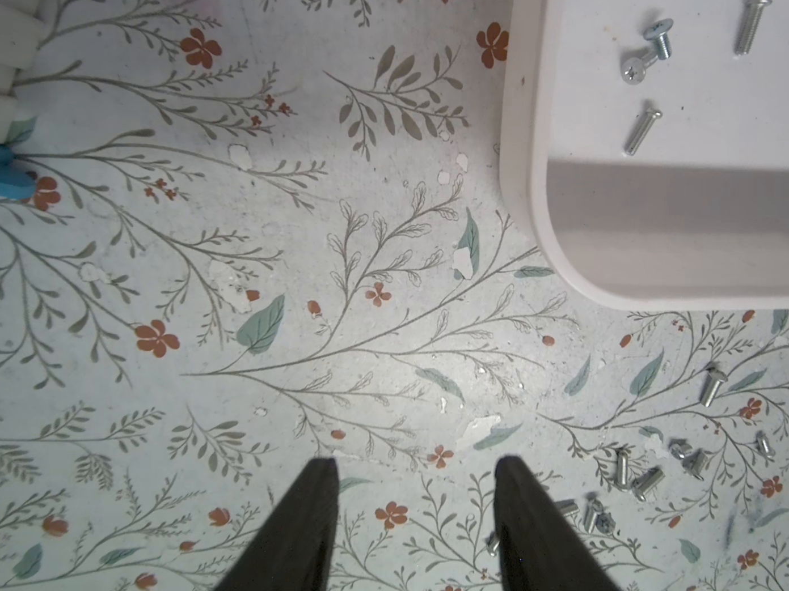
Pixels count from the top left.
**Question:** Could you estimate how far the screw at <760, 1> is from the fingertips of the gripper?
[A] 24.3 cm
[B] 88.3 cm
[C] 46.3 cm
[D] 12.8 cm
**Answer:** [A] 24.3 cm

